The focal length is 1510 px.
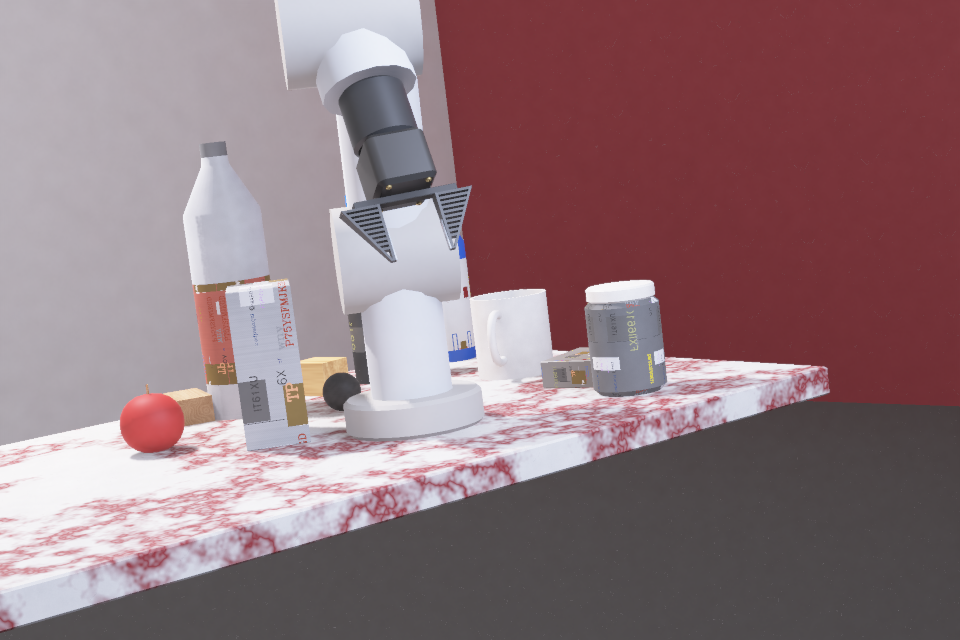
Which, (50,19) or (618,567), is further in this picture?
(50,19)

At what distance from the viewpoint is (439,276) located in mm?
1467

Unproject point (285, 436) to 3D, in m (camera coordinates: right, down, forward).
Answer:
(-0.193, 0.116, 1.504)

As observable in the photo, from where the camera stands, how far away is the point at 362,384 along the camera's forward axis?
185.7cm

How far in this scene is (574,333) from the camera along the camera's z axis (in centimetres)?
597.7

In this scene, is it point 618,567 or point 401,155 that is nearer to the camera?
point 401,155

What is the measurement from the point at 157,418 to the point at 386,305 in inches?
10.49

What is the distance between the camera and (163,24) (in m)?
5.245

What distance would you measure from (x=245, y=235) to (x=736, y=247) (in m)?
3.883

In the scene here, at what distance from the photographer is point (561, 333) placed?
602.4 cm

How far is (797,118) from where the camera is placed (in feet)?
16.849

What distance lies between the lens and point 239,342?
148.9 cm

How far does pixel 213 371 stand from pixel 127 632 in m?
1.984

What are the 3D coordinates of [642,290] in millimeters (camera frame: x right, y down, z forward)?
(166, -30, 1544)

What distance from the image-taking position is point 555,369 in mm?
1653

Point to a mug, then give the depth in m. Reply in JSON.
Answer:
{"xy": [511, 333], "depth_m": 1.750}

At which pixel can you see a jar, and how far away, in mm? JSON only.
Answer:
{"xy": [625, 338], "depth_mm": 1540}

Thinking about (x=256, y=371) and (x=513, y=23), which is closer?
(x=256, y=371)

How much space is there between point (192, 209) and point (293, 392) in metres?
0.306
